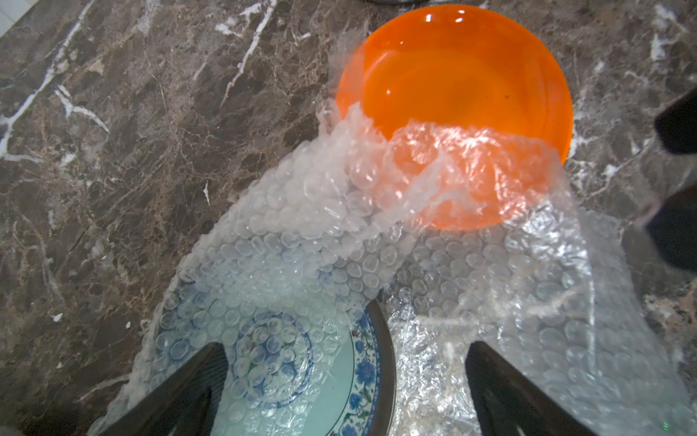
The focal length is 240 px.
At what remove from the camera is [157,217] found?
18.5 cm

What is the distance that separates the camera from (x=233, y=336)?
0.527 feet

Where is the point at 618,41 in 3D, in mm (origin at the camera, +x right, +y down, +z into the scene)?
(199, -121, 178)

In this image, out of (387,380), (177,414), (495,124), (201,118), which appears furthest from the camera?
(201,118)

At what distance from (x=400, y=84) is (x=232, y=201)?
0.484 feet

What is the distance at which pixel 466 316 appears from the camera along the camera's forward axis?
156 mm

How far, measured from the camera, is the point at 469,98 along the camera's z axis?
6.84 inches

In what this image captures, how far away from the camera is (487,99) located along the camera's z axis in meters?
0.173

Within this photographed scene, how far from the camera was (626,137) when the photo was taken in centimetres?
16.6

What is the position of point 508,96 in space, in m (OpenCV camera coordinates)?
(0.115, -0.080, 0.171)

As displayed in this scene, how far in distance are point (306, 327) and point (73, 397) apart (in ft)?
0.556

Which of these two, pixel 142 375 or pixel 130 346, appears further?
pixel 130 346

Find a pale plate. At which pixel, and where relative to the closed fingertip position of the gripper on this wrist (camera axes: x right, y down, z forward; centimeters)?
[339,381], offset (-0.4, 4.7, 6.0)

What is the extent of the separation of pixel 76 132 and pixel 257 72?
0.528ft

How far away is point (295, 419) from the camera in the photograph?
15.2cm

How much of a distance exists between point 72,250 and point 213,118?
142mm

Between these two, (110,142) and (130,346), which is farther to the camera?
(110,142)

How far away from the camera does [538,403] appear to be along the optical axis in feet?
0.212
